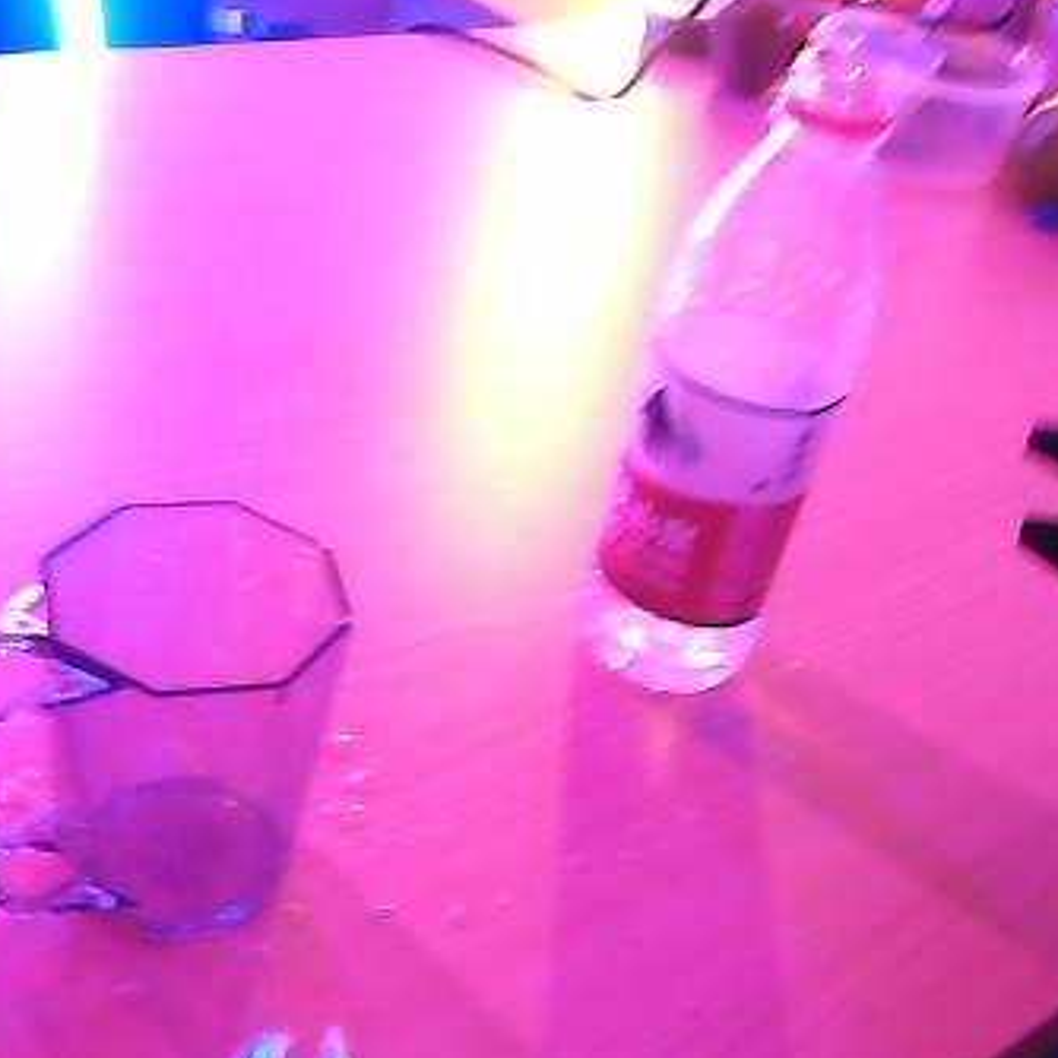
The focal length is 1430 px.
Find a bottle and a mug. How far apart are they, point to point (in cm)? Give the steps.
Bottle: pixel (771, 299), depth ~ 44.9 cm
Mug: pixel (137, 711), depth ~ 35.6 cm
Offset across the image ~ 21.3 cm
Depth offset = 44.9 - 35.6 = 9.3 cm
Distance = sqrt(offset across the image**2 + depth offset**2) = sqrt(21.3**2 + 9.3**2) = 23.2 cm
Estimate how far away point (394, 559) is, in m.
0.57
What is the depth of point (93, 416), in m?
0.62
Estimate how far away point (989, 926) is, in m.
0.46
